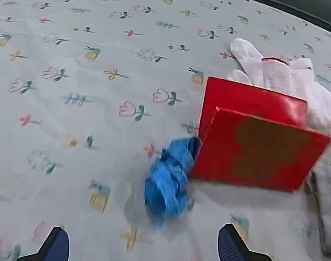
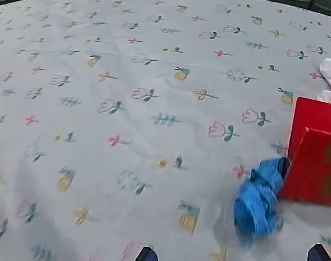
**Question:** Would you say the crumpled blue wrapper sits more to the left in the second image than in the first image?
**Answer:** no

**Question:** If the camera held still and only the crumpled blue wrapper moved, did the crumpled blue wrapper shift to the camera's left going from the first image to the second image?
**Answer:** no

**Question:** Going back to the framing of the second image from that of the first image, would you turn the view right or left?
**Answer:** left

